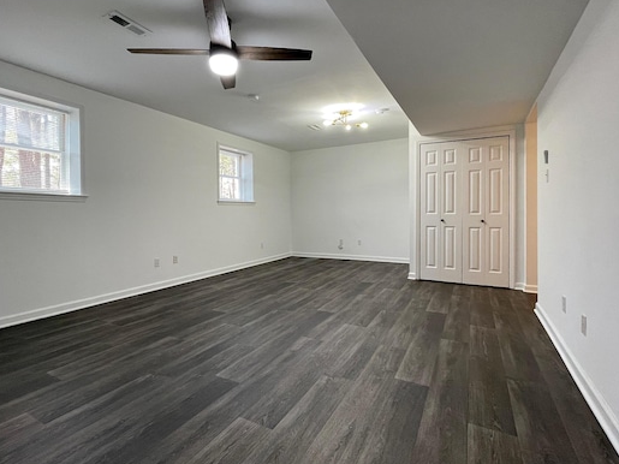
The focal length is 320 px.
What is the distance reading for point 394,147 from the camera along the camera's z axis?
258 inches

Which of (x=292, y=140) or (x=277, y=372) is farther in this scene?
(x=292, y=140)

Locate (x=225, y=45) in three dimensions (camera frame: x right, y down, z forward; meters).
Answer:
(-0.60, -1.32, 2.16)

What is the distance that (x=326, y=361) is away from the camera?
2355 mm

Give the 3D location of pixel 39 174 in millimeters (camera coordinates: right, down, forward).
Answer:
(-2913, -620, 3283)

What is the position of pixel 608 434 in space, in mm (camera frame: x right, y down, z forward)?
(1388, 937, 1590)

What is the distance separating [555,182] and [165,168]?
457 centimetres

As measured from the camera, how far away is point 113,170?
3886mm

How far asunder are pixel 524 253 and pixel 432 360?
2.91m

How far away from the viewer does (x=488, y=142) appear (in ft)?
14.8

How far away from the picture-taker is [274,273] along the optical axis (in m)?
5.66

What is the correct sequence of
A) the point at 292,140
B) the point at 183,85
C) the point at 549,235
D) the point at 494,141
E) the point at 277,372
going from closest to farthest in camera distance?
the point at 277,372, the point at 549,235, the point at 183,85, the point at 494,141, the point at 292,140

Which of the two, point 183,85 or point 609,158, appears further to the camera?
point 183,85

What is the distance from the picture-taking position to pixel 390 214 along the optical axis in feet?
21.9

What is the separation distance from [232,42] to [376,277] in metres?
4.06

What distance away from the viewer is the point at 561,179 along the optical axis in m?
2.46

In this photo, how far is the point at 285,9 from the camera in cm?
212

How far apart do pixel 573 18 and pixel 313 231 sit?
19.6 feet

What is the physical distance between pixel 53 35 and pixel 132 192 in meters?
2.04

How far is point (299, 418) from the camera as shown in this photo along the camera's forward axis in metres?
1.70

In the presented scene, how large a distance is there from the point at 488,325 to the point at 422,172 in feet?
8.44

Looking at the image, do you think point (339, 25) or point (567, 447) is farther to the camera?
point (339, 25)

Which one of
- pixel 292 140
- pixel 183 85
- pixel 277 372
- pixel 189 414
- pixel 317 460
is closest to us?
pixel 317 460
